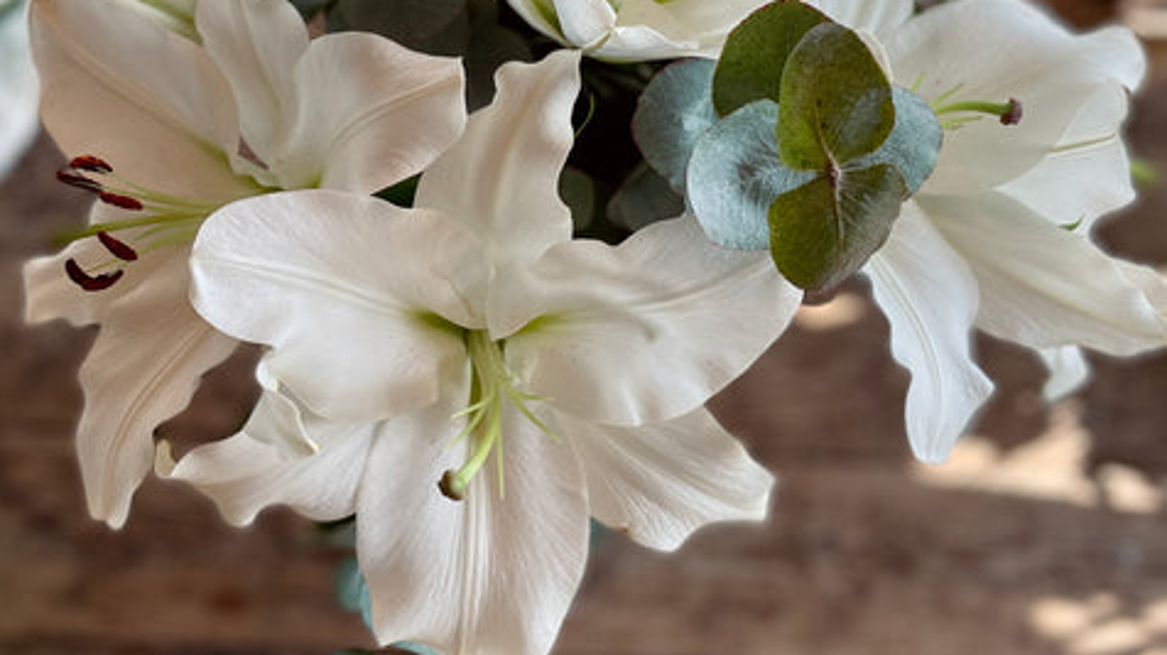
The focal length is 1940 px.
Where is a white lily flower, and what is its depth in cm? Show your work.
Pixel: (484, 381)
Endpoints: (199, 307), (768, 479)
Size in the image = sqrt((768 - 199)**2 + (479 - 307)**2) = 594 px
True size ~ 20.5 cm
Distance from the camera = focal length * true size / size in the image = 1940 * 20.5 / 594 = 67.0 cm
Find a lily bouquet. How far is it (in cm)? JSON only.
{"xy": [530, 150], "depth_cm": 65.6}
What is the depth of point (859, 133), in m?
0.65
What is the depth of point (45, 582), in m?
1.31
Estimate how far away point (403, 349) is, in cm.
67.1
